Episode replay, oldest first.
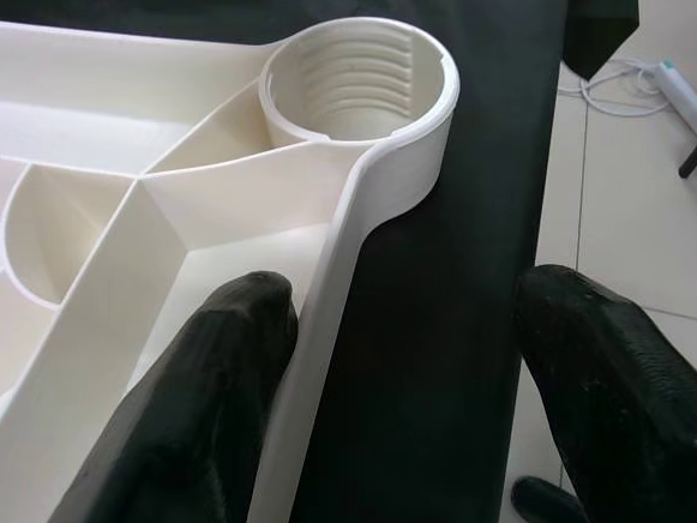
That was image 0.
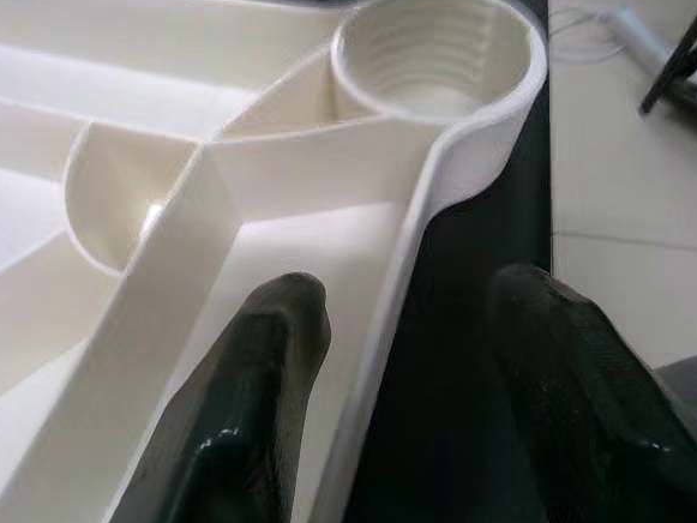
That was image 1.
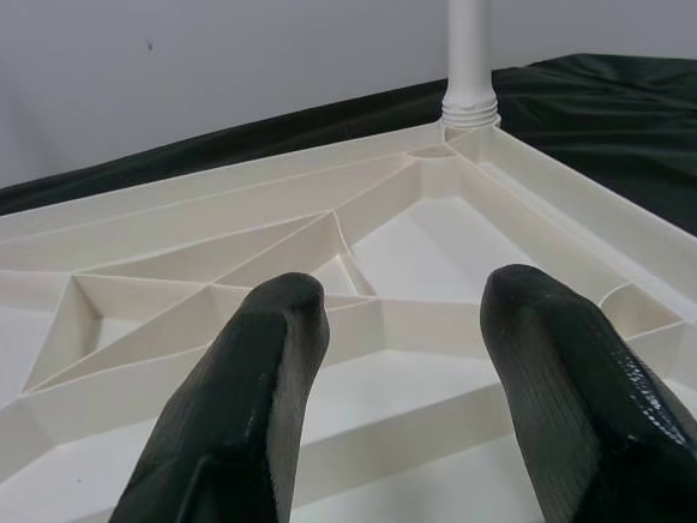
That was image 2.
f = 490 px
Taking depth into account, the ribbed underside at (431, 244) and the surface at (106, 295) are 193 mm apart.
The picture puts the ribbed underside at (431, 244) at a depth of 316 mm.
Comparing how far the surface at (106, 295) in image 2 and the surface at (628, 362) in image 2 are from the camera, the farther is the surface at (106, 295) in image 2.
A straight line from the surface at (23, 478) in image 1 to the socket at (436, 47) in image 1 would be 161 mm long.
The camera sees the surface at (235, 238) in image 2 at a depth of 292 mm.
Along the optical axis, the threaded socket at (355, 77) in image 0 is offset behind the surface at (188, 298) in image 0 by 24 mm.
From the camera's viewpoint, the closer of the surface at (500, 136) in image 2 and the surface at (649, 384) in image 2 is the surface at (649, 384) in image 2.
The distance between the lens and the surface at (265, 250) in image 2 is 269 mm.
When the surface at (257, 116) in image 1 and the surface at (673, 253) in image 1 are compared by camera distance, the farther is the surface at (673, 253) in image 1.
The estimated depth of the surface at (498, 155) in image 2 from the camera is 380 mm.
